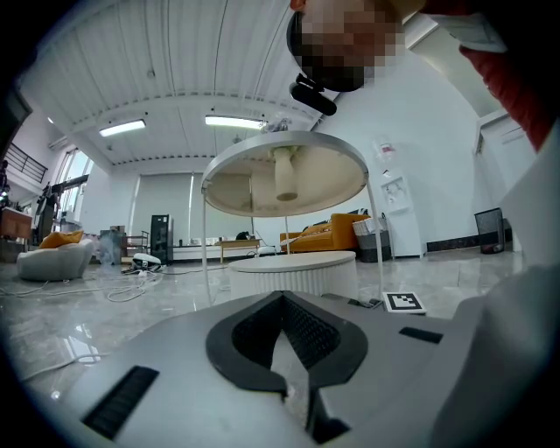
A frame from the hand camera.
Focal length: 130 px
> Tell me the distance from the viewpoint to the spot at pixel (211,236).
approximately 3.18 m
> Next: the spot at pixel (159,246) or the spot at pixel (399,167), which is closer to the camera?
the spot at pixel (399,167)
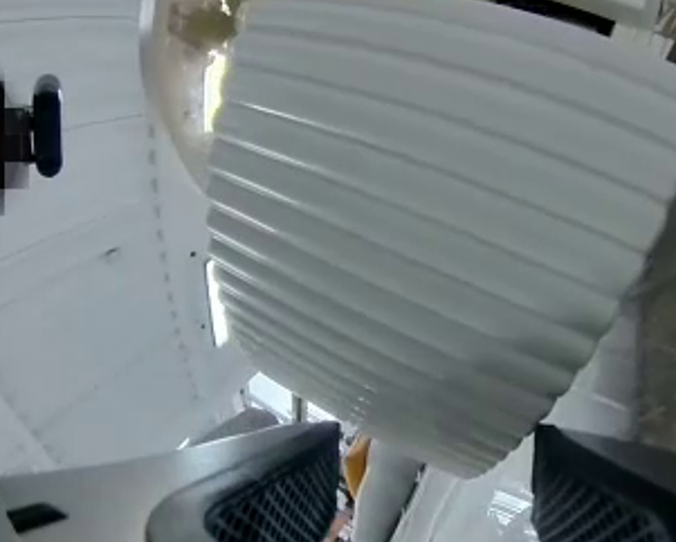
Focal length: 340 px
> Tell me the distance from the viewpoint to the spot at pixel (174,235).
approximately 3.13 m
> Next: the spot at pixel (147,196) or the spot at pixel (142,360), which is closer to the camera?
the spot at pixel (147,196)
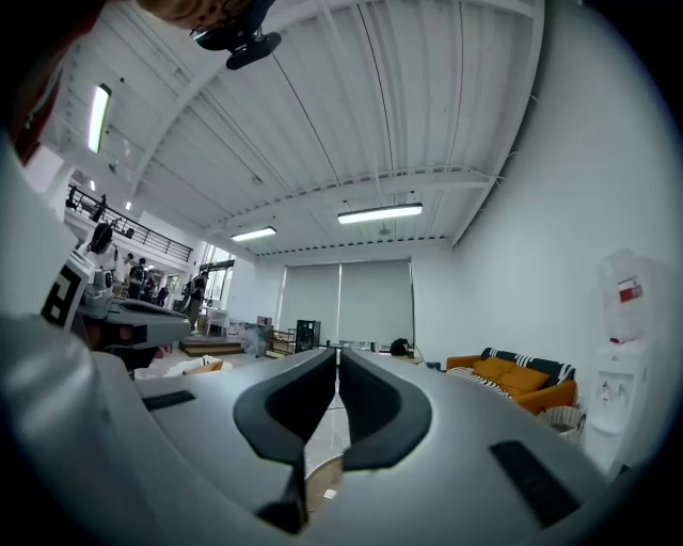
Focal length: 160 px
> Tell me the distance from the viewpoint to the spot at pixel (446,170).
approximately 1.63 m
> Next: the spot at pixel (323,240) or the spot at pixel (386,151), which is closer to the camera?
the spot at pixel (386,151)
